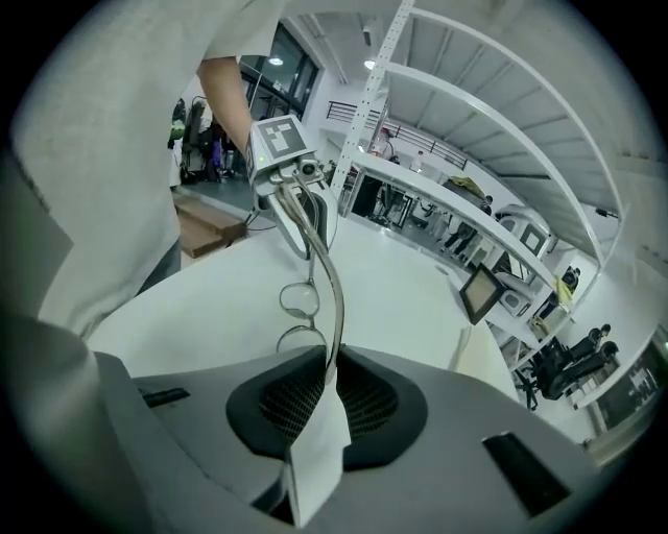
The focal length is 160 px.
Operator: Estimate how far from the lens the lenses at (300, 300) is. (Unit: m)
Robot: 0.204 m
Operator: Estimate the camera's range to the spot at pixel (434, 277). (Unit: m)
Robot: 0.426 m
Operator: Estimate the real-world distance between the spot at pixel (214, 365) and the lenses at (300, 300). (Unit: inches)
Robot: 4.8 in
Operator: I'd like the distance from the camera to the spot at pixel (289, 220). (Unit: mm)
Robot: 197 mm
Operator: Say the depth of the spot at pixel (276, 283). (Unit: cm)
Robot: 21.7 cm
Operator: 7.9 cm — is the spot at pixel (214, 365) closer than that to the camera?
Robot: No
